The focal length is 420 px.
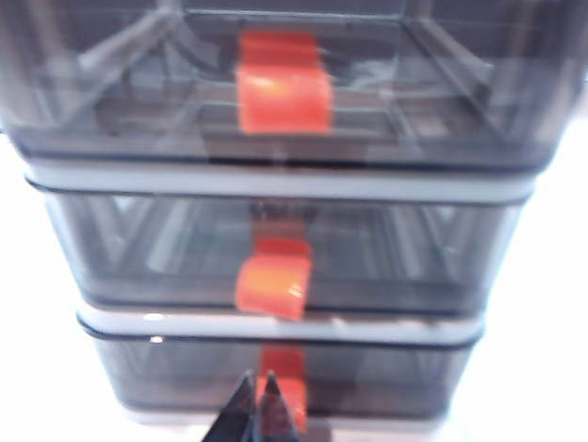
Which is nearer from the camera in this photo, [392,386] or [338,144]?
[338,144]

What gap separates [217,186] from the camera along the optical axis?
97 millimetres

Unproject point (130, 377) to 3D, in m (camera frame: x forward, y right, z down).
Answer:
(0.143, -0.054, 0.052)

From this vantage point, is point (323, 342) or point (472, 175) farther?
point (323, 342)

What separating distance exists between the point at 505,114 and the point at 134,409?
5.92 inches

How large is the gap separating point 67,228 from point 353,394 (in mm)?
100

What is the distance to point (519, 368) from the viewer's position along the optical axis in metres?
0.176

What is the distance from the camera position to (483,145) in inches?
3.56

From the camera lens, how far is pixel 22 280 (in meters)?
0.219

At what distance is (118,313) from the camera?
12.4 cm

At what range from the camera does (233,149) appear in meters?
0.091

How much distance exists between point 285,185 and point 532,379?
144 mm

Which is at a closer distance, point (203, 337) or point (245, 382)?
point (245, 382)

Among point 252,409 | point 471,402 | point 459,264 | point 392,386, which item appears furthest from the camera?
point 471,402

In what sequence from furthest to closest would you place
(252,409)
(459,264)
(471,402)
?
(471,402), (459,264), (252,409)

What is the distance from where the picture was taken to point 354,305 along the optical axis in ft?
0.399

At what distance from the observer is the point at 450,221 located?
0.103 m

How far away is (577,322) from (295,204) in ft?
0.567

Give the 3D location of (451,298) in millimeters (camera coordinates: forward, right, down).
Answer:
(119, 44, 22)

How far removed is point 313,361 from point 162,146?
78 mm

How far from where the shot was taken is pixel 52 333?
19.1 centimetres

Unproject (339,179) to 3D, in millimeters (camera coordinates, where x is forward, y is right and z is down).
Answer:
(95, 10, -9)

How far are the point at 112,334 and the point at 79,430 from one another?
0.053 metres
